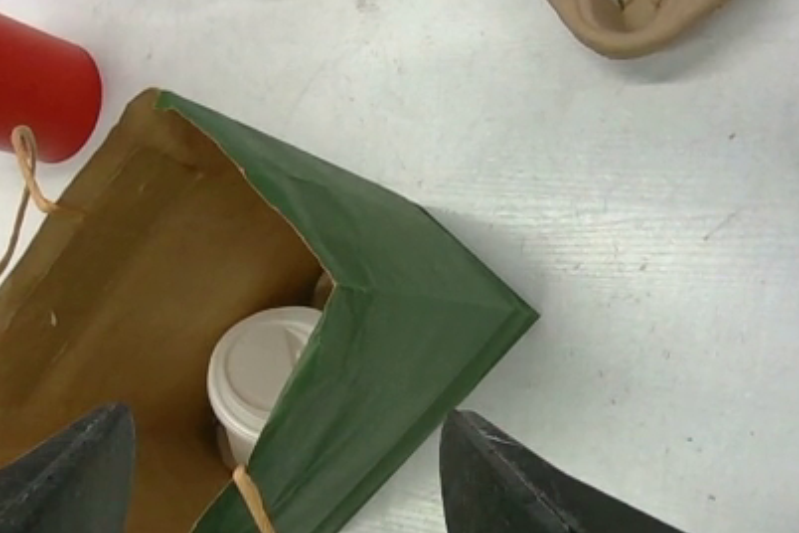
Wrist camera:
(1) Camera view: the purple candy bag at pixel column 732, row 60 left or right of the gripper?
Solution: The camera can't see the purple candy bag from here.
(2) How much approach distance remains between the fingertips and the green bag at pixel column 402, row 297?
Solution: 11.9 centimeters
